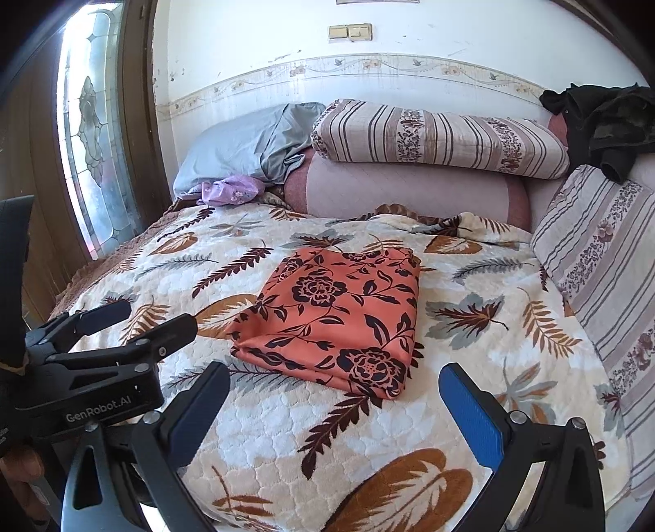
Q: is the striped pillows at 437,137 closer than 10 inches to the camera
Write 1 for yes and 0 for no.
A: 0
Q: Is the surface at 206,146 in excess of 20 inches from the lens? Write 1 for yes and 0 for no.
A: 1
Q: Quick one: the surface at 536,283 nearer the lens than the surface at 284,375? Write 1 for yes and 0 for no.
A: 0
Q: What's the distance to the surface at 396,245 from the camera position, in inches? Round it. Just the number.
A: 23
